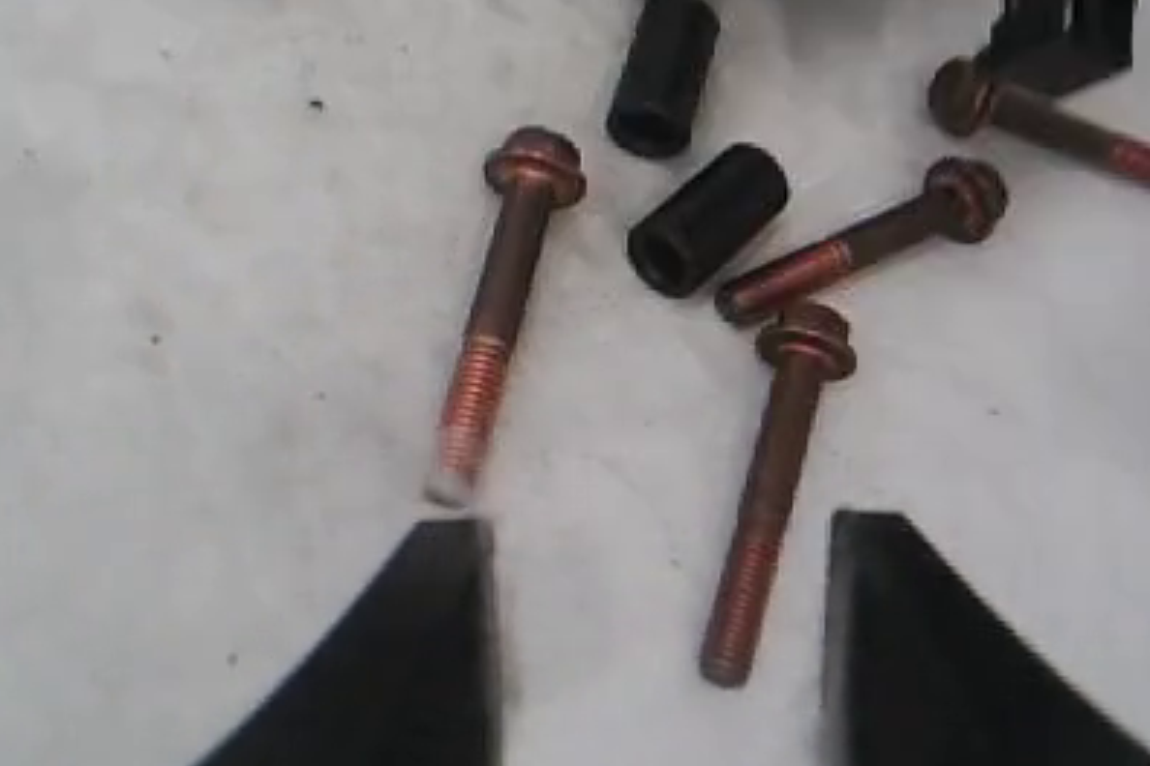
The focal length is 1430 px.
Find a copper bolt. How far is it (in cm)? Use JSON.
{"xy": [808, 343], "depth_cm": 26.4}
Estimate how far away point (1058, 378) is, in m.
0.29
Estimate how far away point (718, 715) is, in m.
0.24
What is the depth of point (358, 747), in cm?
8.2
